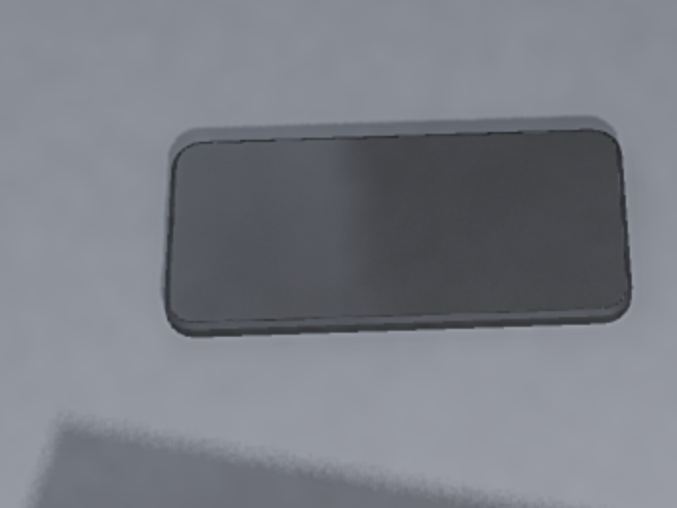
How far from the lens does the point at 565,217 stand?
0.71m

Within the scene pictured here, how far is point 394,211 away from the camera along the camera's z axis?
2.340 feet

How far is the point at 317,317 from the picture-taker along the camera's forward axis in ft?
2.28

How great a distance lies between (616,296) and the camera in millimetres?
691

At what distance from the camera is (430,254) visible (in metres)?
0.70

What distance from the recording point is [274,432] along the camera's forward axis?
0.68m

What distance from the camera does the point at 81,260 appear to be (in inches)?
28.41

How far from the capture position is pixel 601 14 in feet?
2.49

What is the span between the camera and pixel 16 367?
703 millimetres
